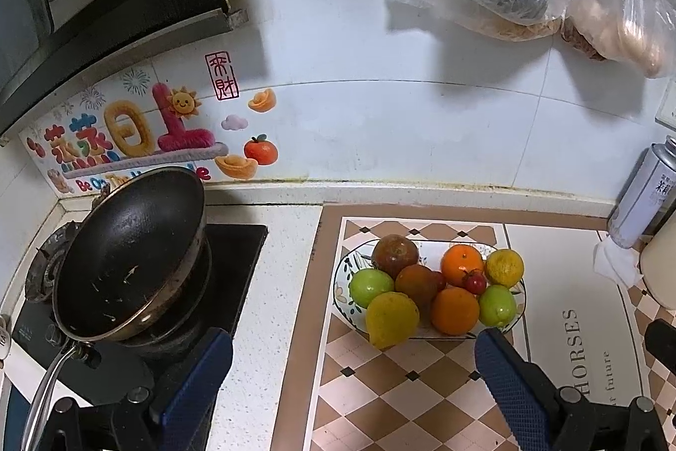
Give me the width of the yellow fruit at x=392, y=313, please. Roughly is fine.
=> Roughly 6 centimetres.
